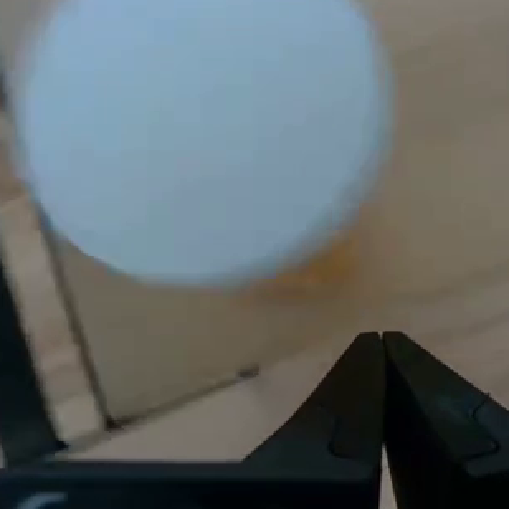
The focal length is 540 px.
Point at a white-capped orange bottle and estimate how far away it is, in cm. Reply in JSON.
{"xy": [200, 123], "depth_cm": 5.9}
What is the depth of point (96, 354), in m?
0.126
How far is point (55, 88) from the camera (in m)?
0.061
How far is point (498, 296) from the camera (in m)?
0.268
